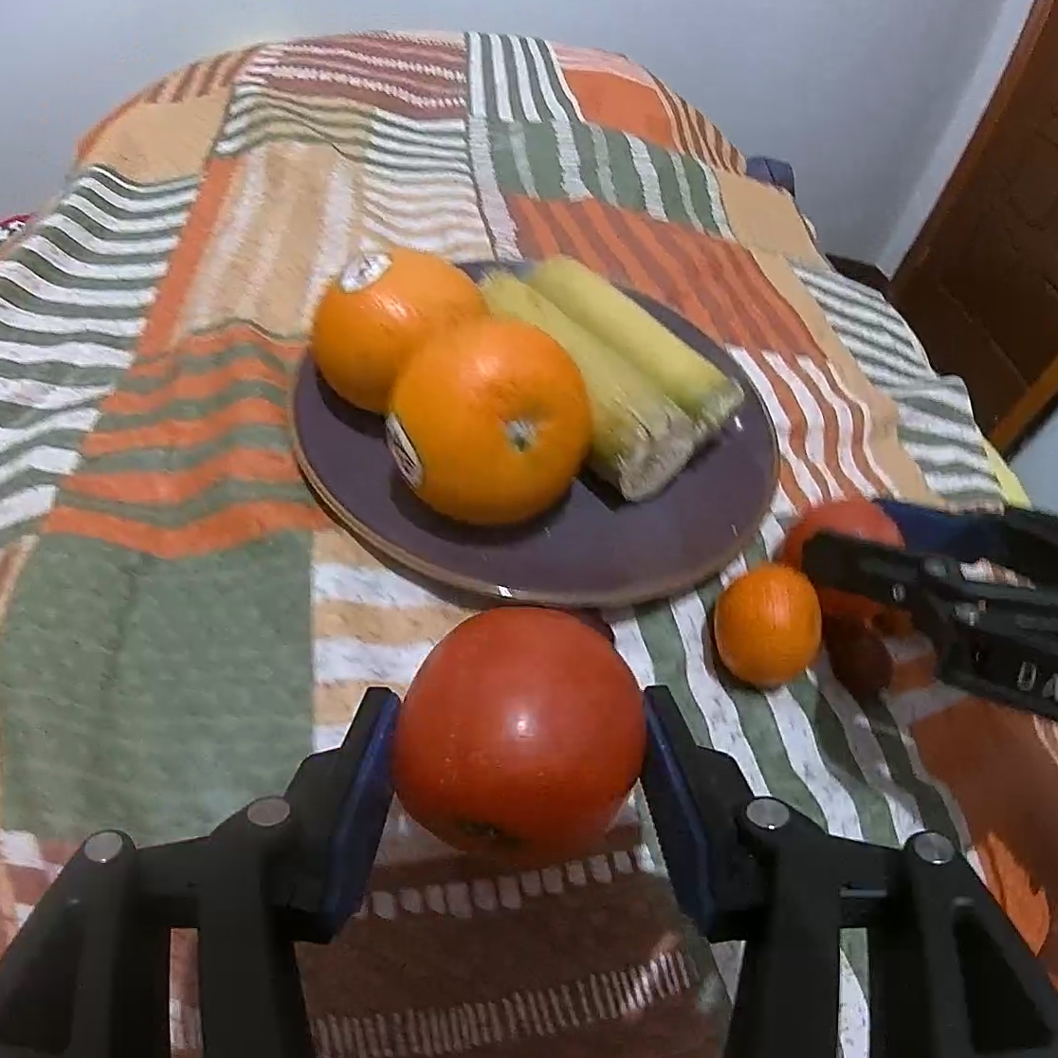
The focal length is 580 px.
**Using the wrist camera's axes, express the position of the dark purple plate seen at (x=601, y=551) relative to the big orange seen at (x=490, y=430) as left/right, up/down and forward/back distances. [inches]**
right by 1.4 / down by 1.3 / forward by 1.4

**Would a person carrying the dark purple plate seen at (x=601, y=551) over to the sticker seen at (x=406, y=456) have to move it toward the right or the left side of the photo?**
left

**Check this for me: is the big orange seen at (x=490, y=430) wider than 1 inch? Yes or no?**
Yes.

